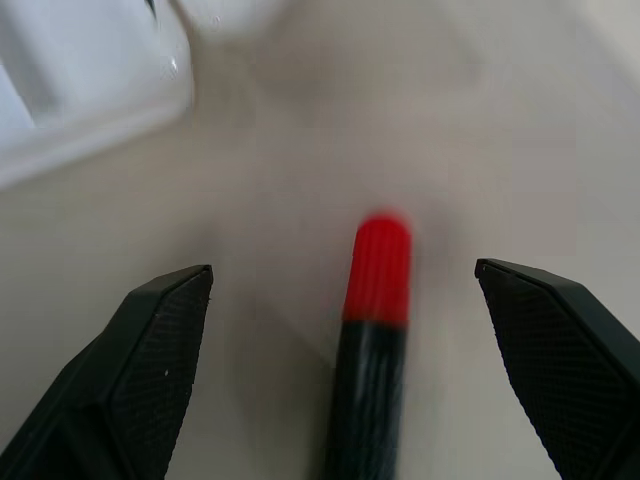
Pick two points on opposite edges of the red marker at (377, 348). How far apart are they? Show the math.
Physical span ≈ 1.7 cm
Edges: (338, 345), (405, 351)
Apparent span = √((405 − 338)² + (351 − 345)²) = 67 px
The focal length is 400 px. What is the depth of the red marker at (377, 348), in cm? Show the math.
Distance from the camera = focal length × physical span / apparent span = 400 × 1.7 / 67 = 10.1 cm
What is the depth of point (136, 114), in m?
0.11
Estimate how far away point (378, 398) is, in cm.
9.5
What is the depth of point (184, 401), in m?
0.08
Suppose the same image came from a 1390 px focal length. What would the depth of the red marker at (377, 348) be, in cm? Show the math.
Distance from the camera = focal length × physical span / apparent span = 1390 × 1.7 / 67 = 35.3 cm
